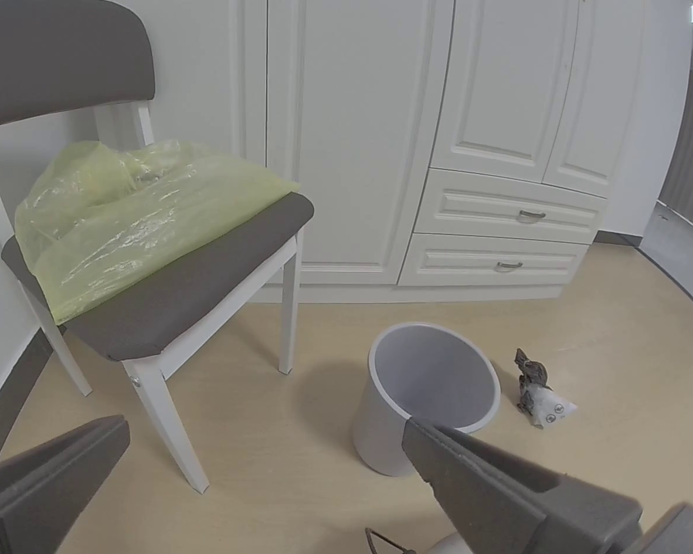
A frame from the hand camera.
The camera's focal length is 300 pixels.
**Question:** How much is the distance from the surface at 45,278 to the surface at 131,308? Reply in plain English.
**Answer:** Measured in 3D, the distance from the surface at 45,278 to the surface at 131,308 is 8.6 centimetres.

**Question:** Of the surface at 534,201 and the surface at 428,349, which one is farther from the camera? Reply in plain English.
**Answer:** Depth comparison of the surface at 428,349 and the surface at 534,201: the farther is the surface at 534,201.

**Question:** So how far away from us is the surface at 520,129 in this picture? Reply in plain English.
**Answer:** The distance between the lens and the surface at 520,129 is 73.6 centimetres.

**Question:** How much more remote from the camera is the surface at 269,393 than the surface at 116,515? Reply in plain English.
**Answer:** The range offset of the surface at 269,393 beyond the surface at 116,515 is 30.7 centimetres.

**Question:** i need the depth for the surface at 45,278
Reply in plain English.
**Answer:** From the lens, the surface at 45,278 is about 17.6 centimetres away.

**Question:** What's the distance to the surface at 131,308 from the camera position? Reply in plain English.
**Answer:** The range from the camera to the surface at 131,308 is 21.2 centimetres.

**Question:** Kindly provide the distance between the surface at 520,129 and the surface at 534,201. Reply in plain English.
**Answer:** Between the surface at 520,129 and the surface at 534,201, the distance is 23.5 centimetres.

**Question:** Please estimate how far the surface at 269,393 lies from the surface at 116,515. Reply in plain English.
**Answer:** Going straight from the surface at 269,393 to the surface at 116,515 covers 41.0 centimetres.

